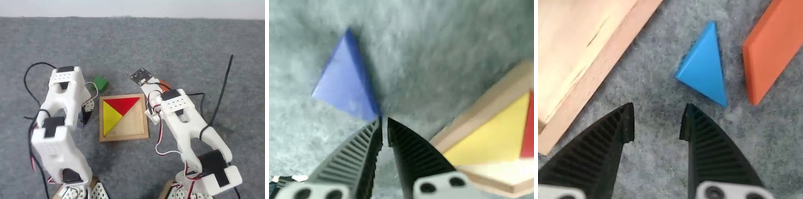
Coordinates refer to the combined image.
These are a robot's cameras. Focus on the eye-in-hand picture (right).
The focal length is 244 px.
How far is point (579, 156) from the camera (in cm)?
8.7
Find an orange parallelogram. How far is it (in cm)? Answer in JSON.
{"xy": [777, 35], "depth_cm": 12.5}
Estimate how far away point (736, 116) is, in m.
0.15
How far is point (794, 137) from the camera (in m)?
0.15
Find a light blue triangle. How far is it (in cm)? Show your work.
Pixel: (705, 66)
Opposite edges: (678, 69), (721, 63)
Size in pixels = sqrt((721 - 678)^2 + (69 - 63)^2) = 43 px
Real size: about 2.3 cm
Distance = focal length * real size / size in pixels = 244 * 2.3 / 43 = 13.1 cm
